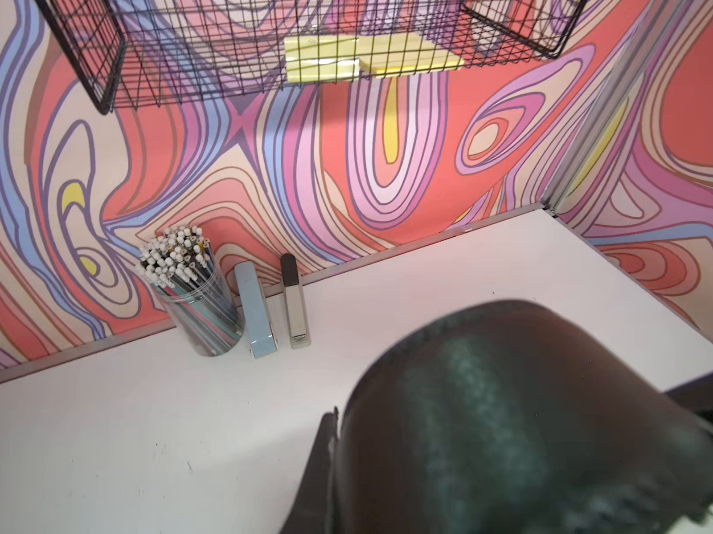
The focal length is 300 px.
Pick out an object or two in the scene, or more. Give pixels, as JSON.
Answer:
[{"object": "belt", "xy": [513, 417]}]

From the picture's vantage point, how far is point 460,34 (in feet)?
1.345

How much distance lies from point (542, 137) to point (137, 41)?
0.686 m

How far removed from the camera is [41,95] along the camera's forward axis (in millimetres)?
277

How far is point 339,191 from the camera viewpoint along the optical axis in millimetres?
512

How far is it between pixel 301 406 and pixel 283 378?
0.163 feet

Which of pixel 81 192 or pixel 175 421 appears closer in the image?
pixel 81 192

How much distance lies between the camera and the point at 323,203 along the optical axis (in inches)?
20.16

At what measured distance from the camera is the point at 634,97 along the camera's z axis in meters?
0.578

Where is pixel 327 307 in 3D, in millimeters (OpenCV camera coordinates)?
(-53, 67, 531)

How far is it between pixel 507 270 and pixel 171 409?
2.020ft

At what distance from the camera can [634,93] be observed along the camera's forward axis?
1.886 feet

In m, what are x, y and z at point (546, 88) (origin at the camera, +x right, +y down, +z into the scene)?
(0.335, -0.297, 0.546)

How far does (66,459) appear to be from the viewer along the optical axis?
36.8cm

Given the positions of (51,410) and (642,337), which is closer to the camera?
(51,410)

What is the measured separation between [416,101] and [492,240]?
32.9cm

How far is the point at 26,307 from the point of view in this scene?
0.395 metres

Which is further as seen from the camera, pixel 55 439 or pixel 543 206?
pixel 543 206
